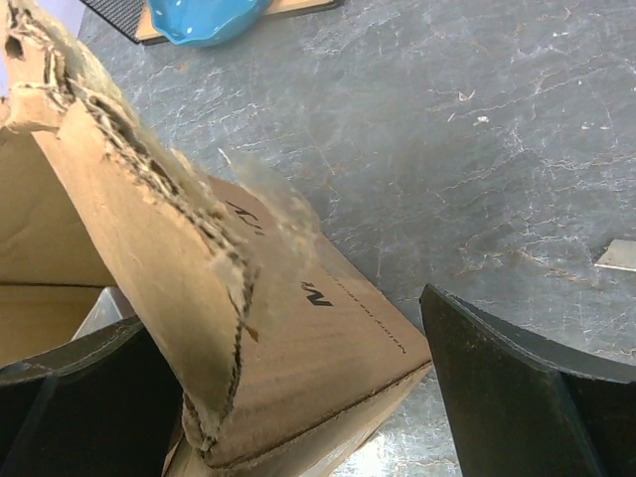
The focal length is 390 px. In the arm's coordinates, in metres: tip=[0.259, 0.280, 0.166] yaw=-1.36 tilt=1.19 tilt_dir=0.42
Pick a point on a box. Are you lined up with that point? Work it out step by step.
Box: pixel (204, 255)
Spot straight below the gripper: (311, 293)
Offset right in the picture ≈ 0.023 m, after correcting for the viewing angle (in raw pixels, the point is left of the landing spot)
Offset up in the picture ≈ -0.005 m, after correcting for the viewing angle (in raw pixels, the point is above the landing spot)
Picture right, in the arm's axes = (cos(yaw), sin(yaw)) = (cos(-1.36), sin(-1.36)) = (0.209, -0.978)
Picture up, in the arm's axes = (-sin(yaw), cos(yaw)) = (0.978, 0.209)
Move = offset right × picture right + offset up × picture up = 0.023 × (0.209, -0.978) + (-0.005) × (0.978, 0.209) = (0.000, -0.024) m
Target = tip + move = (0.259, 0.280) + (0.000, -0.024) = (0.259, 0.256) m
Distance to move = √(0.000² + (-0.024)²) = 0.024 m
Lined up (within 0.02 m)? 0.024 ≥ 0.02, so no
